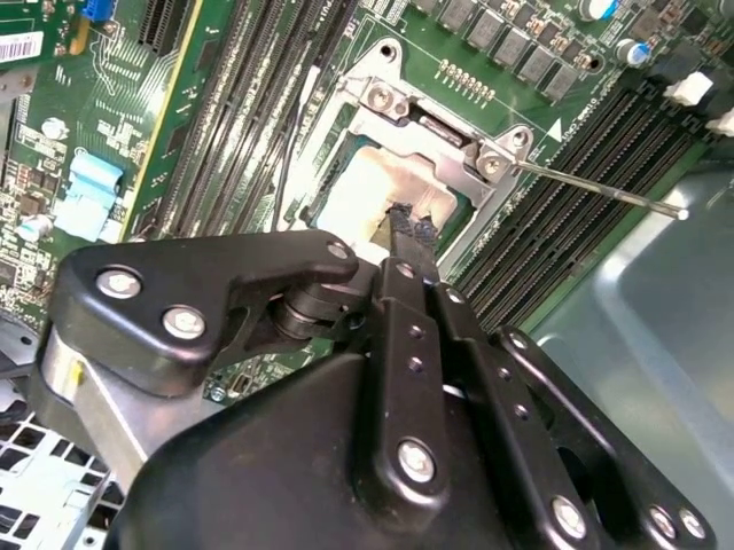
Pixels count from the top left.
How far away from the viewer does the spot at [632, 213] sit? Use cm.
17.7 centimeters
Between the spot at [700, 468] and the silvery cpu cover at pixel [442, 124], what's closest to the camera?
the spot at [700, 468]
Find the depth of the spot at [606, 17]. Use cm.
13.8 centimeters
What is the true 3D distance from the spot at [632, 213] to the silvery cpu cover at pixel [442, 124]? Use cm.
8.5 centimeters
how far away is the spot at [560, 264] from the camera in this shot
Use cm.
18.8 centimeters
